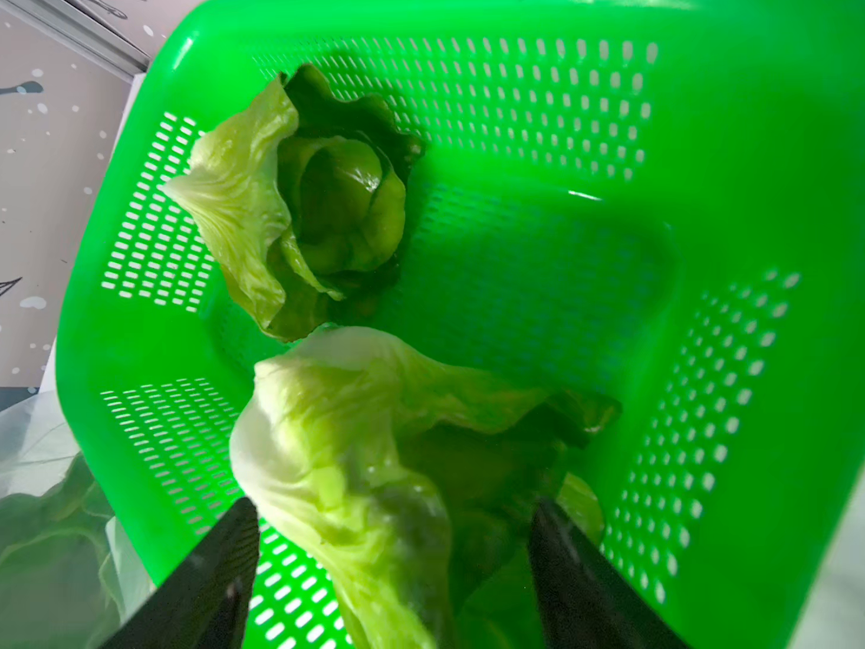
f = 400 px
Moving the cabbage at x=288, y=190 horizontally to reach the green basket at x=681, y=215: right or left?
Right
Does forward motion of 200 mm put the gripper's fingertips on the near side of the point level with the green basket at x=681, y=215?
No
Would the fingertips overshoot the cabbage if the gripper advanced 200 mm?
Yes
